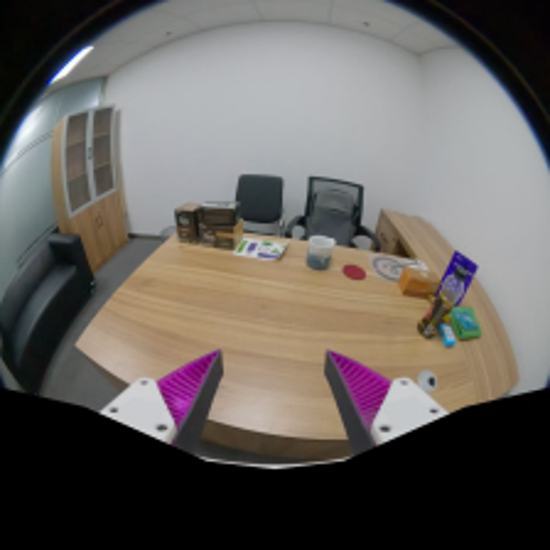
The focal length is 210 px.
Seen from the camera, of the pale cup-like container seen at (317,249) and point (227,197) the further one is point (227,197).
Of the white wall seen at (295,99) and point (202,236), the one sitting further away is the white wall seen at (295,99).
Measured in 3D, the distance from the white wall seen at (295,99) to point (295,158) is 57.1 cm.
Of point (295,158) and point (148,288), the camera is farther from point (295,158).
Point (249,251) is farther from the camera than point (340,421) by 47.5 cm.
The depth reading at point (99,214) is 165.1 cm.
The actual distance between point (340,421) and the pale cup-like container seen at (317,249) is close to 51.2 cm.
